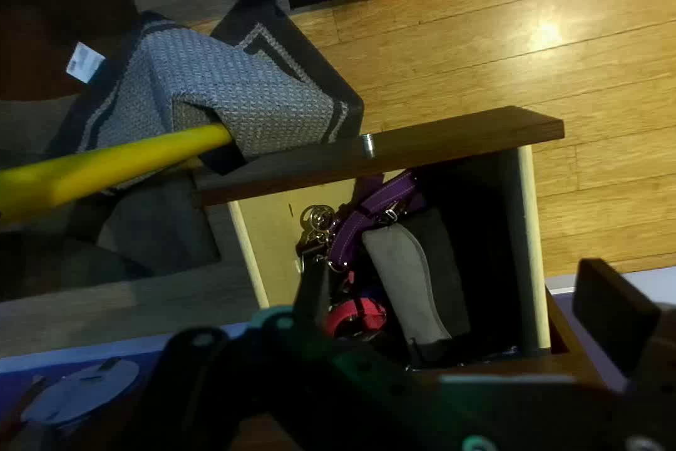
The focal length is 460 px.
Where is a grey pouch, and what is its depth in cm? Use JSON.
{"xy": [407, 246], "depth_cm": 55.2}
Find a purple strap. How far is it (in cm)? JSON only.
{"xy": [399, 188], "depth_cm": 58.3}
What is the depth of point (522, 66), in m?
1.264
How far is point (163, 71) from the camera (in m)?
1.192
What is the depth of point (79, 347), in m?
1.793
